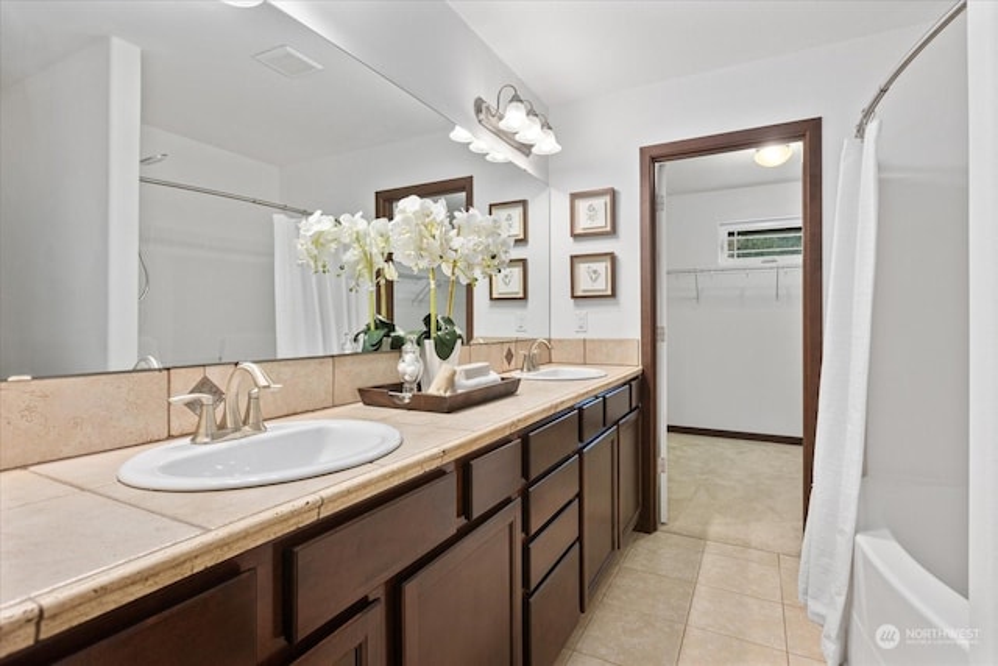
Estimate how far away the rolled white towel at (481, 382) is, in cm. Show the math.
Endpoints: (455, 382), (501, 381)
Real size ≈ 14.1 cm
Apparent size = √((501 − 455)² + (382 − 381)²) = 46 px
Focal length ≈ 490 px
Depth = focal length × real size / apparent size = 490 × 14.1 / 46 = 150.2 cm
